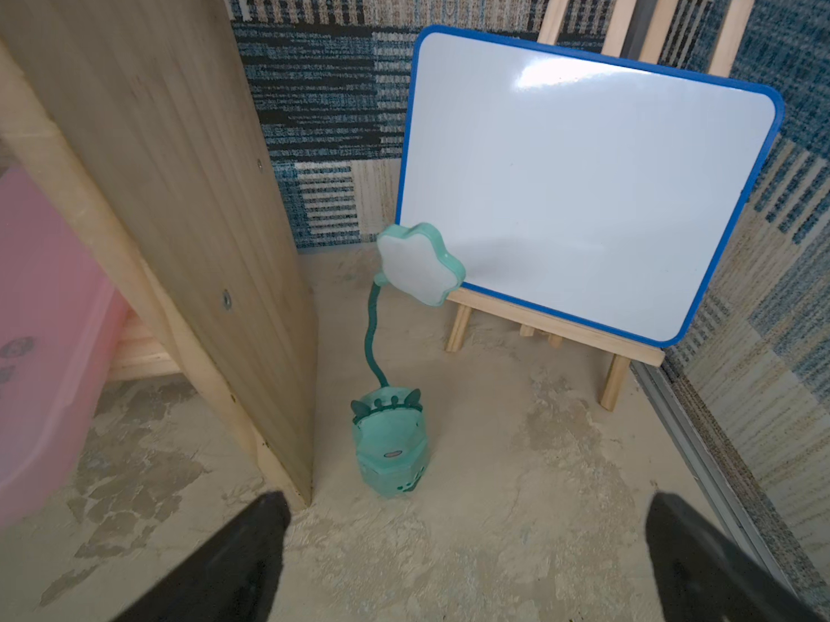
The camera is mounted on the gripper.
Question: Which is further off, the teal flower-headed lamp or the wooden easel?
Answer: The wooden easel

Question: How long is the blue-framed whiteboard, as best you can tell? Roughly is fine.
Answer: Roughly 299 millimeters

